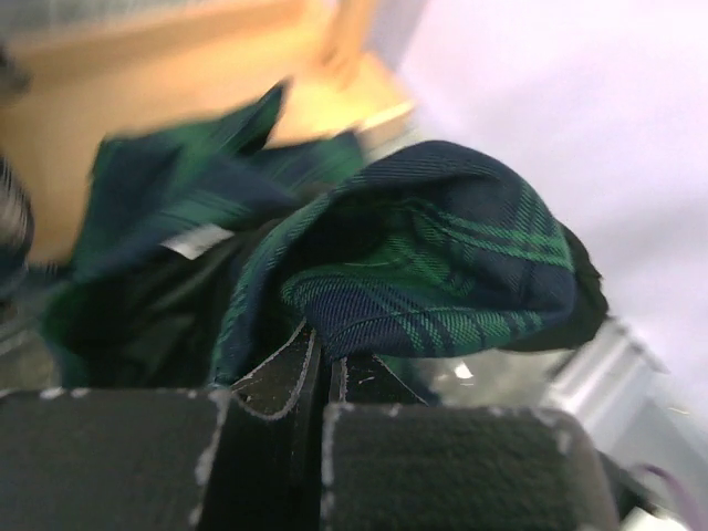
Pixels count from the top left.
Guess how far the spot at (675, 43) is from the lens. A rough figure will do. 15 inches
Looking at this photo, what's the depth of the spot at (22, 164)? A rough figure will do. 17 inches
Based on this photo, what's the distance between the spot at (61, 25) and the spot at (22, 164)? A rough figure will do. 8 inches
Which object has the greater depth, the spot at (700, 254) or the spot at (295, 38)? the spot at (295, 38)
